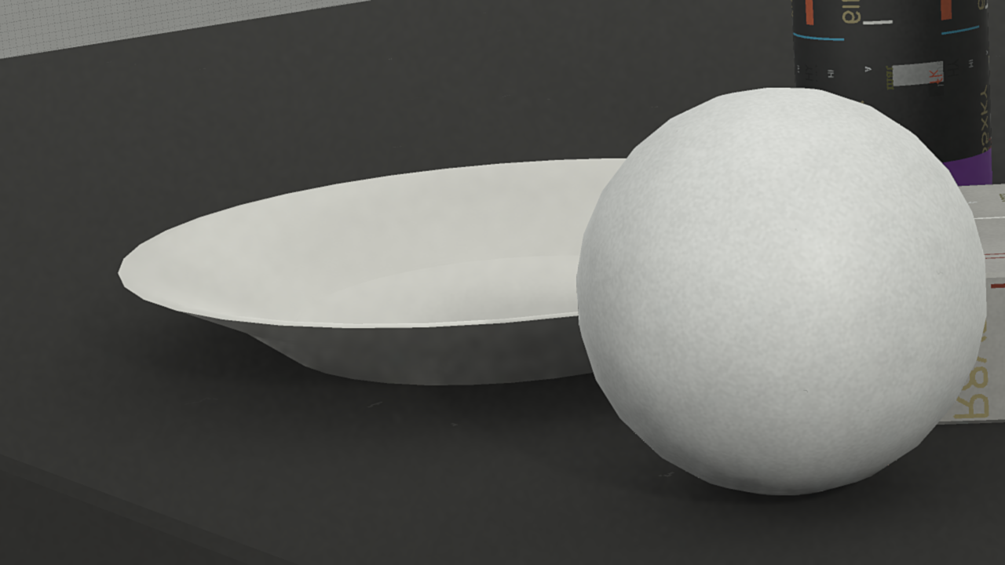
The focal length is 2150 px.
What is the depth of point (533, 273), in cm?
51.2
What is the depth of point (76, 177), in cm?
72.3
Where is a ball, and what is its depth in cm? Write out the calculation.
Location: (781, 291)
Edges: (775, 87), (786, 495)
Size in the image = √((786 - 775)² + (495 - 87)²) = 408 px
Real size ≈ 6.5 cm
Distance from the camera = focal length · real size / size in the image = 2150 · 6.5 / 408 = 34.3 cm
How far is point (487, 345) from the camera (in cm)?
41.5
